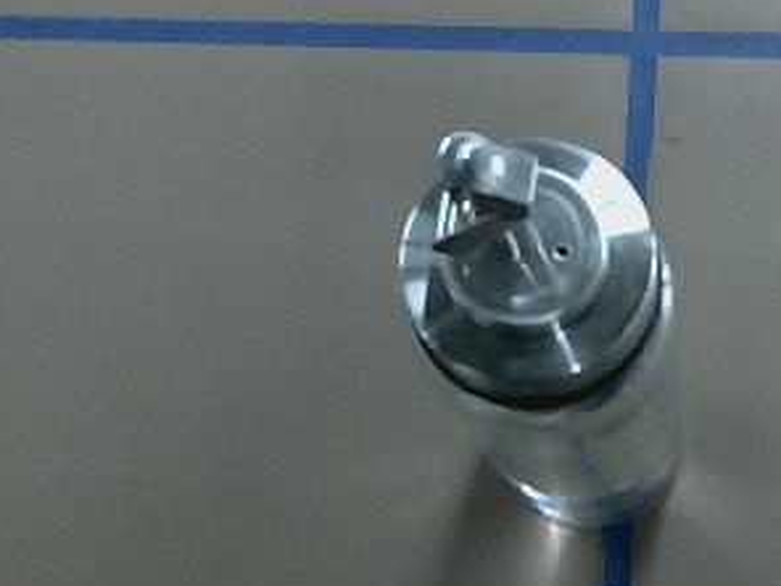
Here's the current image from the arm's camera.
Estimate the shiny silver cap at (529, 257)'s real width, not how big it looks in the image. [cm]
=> 5.2
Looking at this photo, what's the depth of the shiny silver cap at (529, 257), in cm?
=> 23.2
